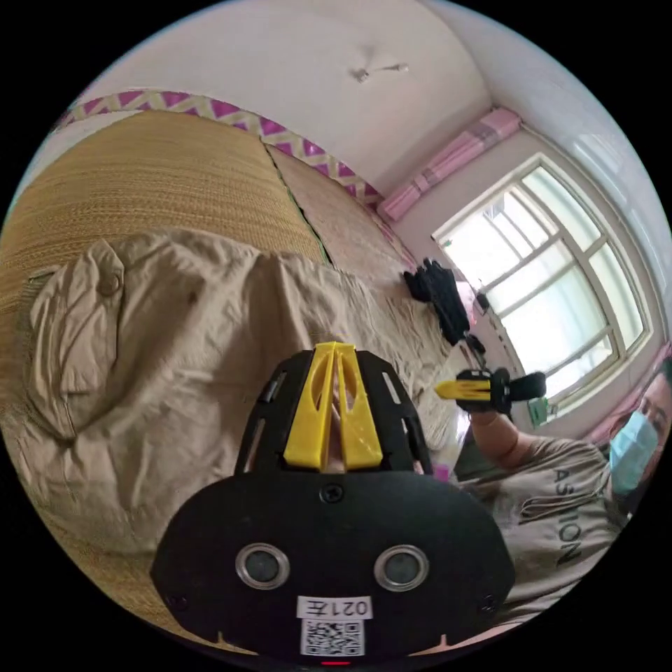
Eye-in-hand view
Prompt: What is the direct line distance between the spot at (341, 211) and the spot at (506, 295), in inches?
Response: 94.5 inches.

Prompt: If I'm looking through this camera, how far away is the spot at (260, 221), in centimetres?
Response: 53.5 centimetres.

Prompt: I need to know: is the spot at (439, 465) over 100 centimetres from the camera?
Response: No.

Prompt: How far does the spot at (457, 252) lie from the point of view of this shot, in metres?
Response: 2.378 metres.

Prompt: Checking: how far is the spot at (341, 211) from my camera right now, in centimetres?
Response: 130.8 centimetres.

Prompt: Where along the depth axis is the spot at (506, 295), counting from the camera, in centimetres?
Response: 204.0 centimetres.

